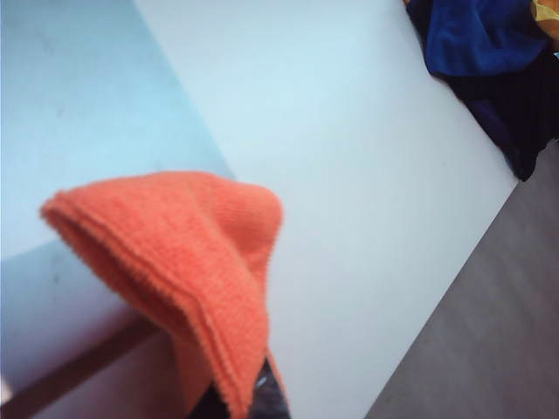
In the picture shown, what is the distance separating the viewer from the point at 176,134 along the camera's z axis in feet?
0.83

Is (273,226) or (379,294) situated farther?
(379,294)

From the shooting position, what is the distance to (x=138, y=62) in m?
0.26

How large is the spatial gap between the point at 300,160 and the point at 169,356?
0.671 feet

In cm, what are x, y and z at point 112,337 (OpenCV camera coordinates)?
(-8.1, 5.9, 18.5)

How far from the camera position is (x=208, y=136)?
0.880ft

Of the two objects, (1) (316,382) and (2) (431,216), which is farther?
(2) (431,216)

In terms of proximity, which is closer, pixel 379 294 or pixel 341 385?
pixel 341 385

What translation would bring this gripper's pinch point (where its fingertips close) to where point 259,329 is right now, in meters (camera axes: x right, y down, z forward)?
(0.003, -0.008, 0.004)

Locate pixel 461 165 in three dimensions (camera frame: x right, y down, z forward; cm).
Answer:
(24.7, -6.4, 56.4)

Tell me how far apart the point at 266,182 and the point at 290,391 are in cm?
15.1

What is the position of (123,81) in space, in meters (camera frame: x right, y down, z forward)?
(-0.100, -0.079, 0.244)

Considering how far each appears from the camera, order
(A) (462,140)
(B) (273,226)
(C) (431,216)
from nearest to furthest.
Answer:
(B) (273,226), (C) (431,216), (A) (462,140)

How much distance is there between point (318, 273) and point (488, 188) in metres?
0.40

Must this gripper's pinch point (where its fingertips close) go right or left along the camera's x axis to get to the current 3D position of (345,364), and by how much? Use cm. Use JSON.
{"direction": "right", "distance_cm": 5.1}

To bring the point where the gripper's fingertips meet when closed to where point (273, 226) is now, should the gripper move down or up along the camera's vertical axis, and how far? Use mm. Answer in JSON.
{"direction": "up", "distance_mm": 32}

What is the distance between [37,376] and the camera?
16.3 centimetres

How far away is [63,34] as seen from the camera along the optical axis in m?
0.23

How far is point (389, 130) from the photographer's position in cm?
47.3

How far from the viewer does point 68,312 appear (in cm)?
17.9

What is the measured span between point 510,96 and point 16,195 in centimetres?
70.2

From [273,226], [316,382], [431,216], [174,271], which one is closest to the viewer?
[174,271]

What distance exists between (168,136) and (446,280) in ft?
1.04

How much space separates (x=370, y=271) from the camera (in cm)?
34.6

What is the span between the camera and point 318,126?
1.267 ft

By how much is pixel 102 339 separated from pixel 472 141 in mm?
607

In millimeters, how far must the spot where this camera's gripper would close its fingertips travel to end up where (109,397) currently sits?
116
